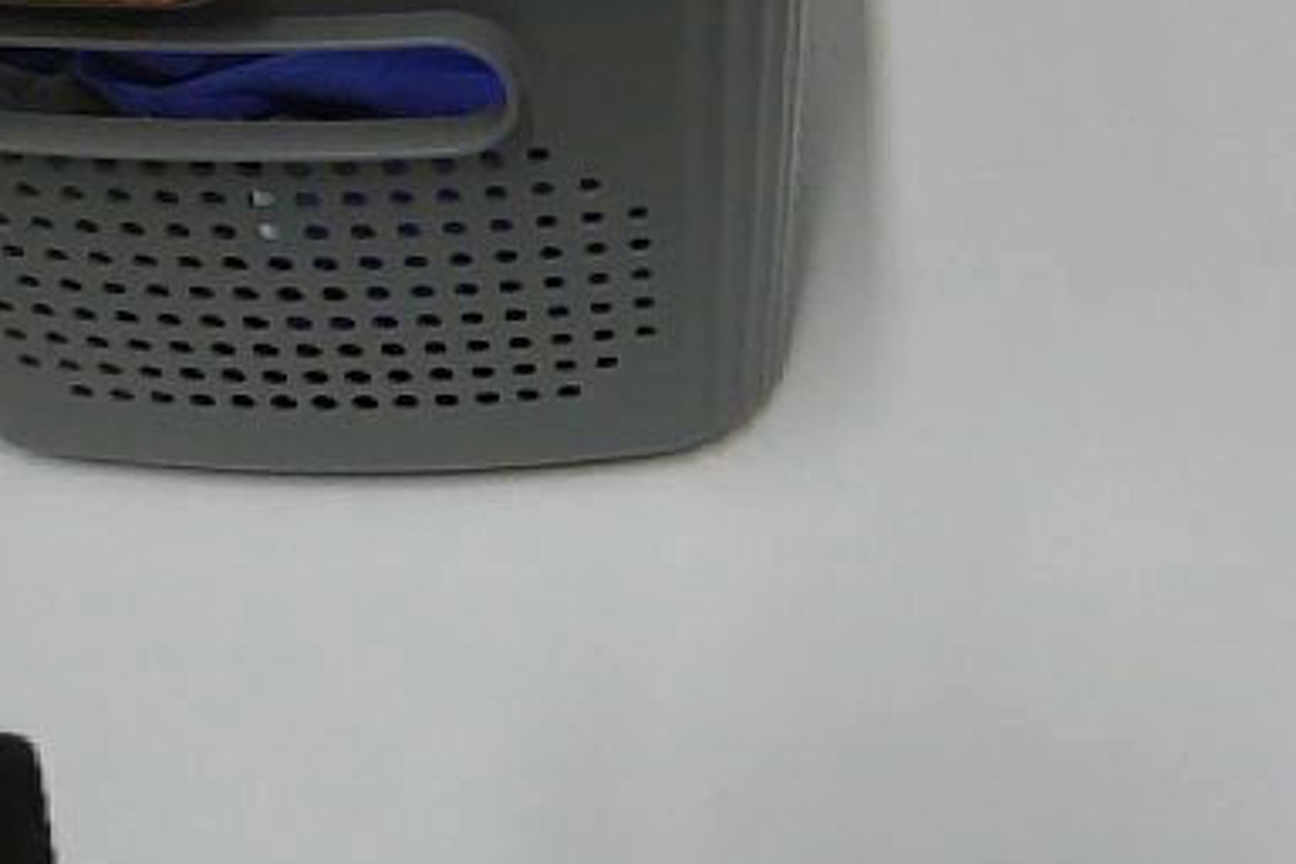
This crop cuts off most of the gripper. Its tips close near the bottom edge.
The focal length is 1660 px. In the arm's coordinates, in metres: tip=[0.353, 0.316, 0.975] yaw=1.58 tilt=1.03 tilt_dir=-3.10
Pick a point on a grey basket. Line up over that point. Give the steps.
Grey basket: at (538, 281)
Going straight down, the gripper lands: below the image
Error right in the image ≈ -0.047 m
Error up in the image ≈ 0.214 m
Image right, in the arm's axes = (cos(yaw), sin(yaw)) = (cos(1.58), sin(1.58)) = (-0.009, 1.000)
Image up, in the arm's axes = (-sin(yaw), cos(yaw)) = (-1.000, -0.009)
Move = error right * image right + error up * image up = -0.047 * (-0.009, 1.000) + 0.214 * (-1.000, -0.009) = (-0.214, -0.049) m
New position = tip + move = (0.353, 0.316) + (-0.214, -0.049) = (0.139, 0.267) m
Length of the move = sqrt((-0.214)^2 + (-0.049)^2) = 0.220 m
Lined up already (within 0.02 m)? 0.220 >= 0.02, so no
